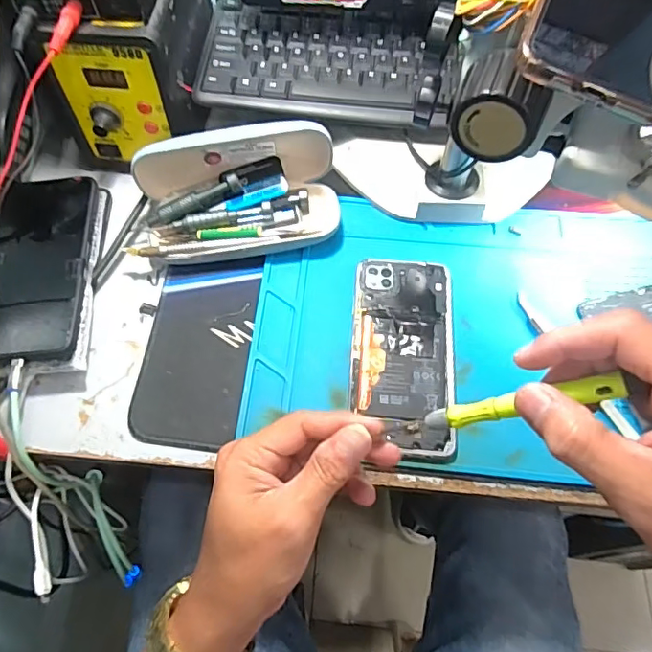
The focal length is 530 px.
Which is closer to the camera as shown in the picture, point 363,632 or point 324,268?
point 324,268

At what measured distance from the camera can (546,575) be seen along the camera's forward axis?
49.6cm

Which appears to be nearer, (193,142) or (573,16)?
(193,142)

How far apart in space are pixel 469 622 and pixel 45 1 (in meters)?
0.60

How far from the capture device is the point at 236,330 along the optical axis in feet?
1.37

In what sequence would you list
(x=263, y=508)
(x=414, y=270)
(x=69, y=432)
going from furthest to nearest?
(x=414, y=270)
(x=69, y=432)
(x=263, y=508)

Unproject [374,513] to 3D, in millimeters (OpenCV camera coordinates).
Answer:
(92, 365, 1040)

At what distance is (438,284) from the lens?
0.43 metres

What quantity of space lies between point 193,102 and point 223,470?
0.33m

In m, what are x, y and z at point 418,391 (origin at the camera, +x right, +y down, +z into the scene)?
(0.066, 0.047, 0.386)

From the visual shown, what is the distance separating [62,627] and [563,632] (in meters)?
0.52

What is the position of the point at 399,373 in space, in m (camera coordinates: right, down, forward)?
(0.053, 0.035, 0.393)

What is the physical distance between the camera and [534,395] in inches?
8.98

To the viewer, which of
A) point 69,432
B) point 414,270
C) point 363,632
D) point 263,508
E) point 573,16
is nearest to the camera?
point 263,508

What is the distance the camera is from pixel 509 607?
0.47 metres

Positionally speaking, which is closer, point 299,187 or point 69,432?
point 69,432

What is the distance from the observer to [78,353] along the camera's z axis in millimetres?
386

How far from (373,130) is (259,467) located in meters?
0.32

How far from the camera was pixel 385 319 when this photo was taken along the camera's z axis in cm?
41.2

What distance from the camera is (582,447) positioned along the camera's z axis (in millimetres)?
210

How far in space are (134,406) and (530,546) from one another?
0.38 meters

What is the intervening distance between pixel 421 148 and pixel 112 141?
0.27m

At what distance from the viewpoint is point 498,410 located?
0.25m
